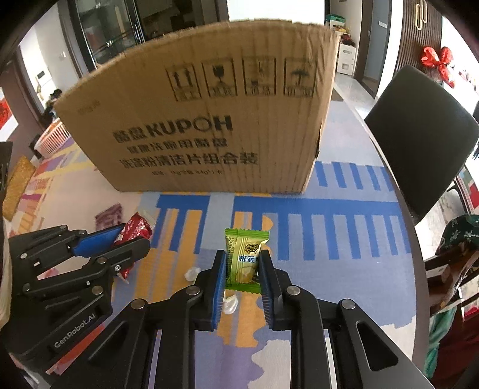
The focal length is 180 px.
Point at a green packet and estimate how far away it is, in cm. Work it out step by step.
Pixel: (243, 243)
Edges: (242, 291), (247, 229)
Apparent size = sqrt((247 - 242)^2 + (291 - 229)^2) = 62 px
Physical size ≈ 4.1 cm
Depth = focal length * physical size / apparent size = 180 * 4.1 / 62 = 11.9 cm
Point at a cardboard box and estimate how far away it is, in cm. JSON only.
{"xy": [220, 107], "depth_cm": 10.0}
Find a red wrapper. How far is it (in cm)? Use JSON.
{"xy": [137, 227], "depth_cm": 13.3}
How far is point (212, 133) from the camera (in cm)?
12.0
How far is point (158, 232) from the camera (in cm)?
17.4
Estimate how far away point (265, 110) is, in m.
0.10
